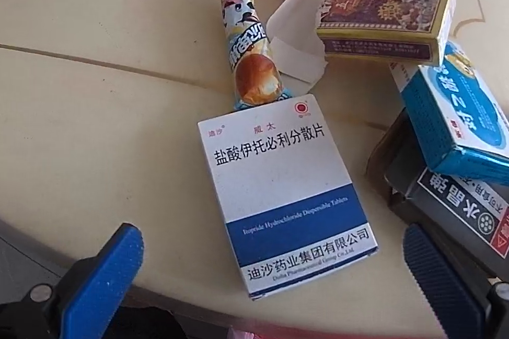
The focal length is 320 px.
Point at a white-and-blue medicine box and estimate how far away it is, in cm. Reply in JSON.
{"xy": [282, 202], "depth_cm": 13.7}
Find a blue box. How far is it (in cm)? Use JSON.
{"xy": [459, 114], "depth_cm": 12.6}
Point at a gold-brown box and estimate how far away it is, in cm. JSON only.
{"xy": [385, 18], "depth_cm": 15.1}
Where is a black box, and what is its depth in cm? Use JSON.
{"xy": [459, 212], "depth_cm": 13.7}
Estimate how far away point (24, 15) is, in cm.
19.7
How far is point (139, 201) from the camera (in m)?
0.15
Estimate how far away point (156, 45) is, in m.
0.19
